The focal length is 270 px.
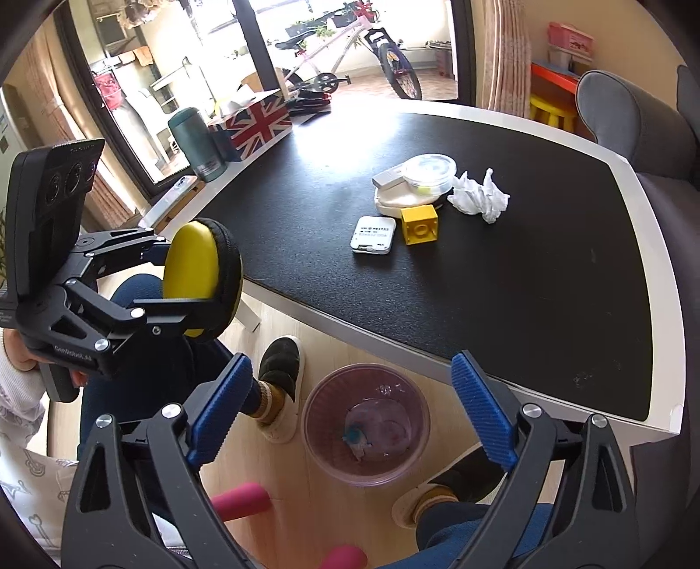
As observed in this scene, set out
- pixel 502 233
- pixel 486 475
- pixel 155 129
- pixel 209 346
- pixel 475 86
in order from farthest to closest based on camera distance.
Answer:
pixel 155 129
pixel 475 86
pixel 486 475
pixel 209 346
pixel 502 233

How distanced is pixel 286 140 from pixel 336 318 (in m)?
0.419

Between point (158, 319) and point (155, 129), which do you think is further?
point (155, 129)

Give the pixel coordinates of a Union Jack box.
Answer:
[255, 125]

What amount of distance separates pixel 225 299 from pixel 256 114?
1.570ft

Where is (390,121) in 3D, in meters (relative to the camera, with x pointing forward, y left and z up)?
(0.441, -0.079, 0.311)

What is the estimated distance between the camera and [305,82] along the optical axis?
1.303 metres

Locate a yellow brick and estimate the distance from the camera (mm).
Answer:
(419,226), 239 mm

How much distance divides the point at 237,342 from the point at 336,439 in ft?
1.421

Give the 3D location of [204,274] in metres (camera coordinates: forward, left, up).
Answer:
(0.132, 0.079, 0.005)

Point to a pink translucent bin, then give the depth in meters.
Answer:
[366, 431], 0.541 meters

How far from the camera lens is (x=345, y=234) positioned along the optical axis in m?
0.282

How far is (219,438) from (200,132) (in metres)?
0.512

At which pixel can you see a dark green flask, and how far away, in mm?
(197, 145), 393 mm

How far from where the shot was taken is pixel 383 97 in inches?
64.40

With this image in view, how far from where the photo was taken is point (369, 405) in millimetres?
577

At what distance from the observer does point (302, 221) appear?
31.1 cm

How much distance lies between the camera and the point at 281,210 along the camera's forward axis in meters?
0.333

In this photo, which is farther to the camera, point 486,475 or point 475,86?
point 475,86

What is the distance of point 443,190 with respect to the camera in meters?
0.260

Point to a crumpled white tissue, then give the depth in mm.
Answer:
(479, 199), 228 mm

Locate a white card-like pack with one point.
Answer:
(373, 234)

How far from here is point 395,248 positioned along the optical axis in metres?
0.257
